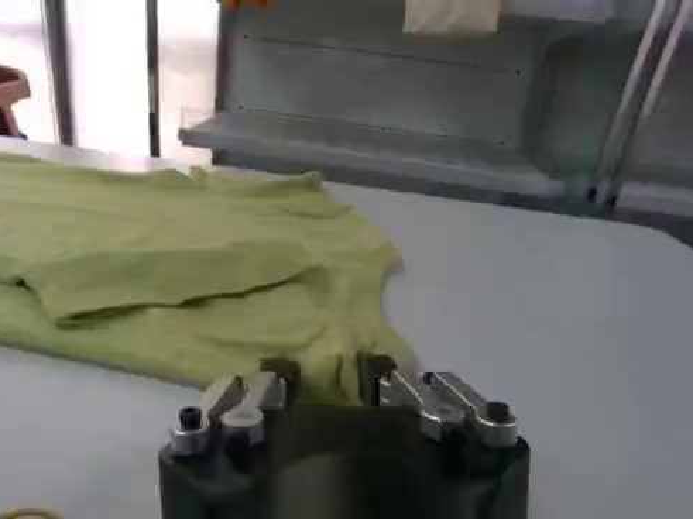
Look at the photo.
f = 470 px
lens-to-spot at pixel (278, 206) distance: 46 centimetres
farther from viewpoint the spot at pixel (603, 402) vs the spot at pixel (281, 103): the spot at pixel (281, 103)
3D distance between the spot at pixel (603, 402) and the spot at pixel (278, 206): 32 centimetres
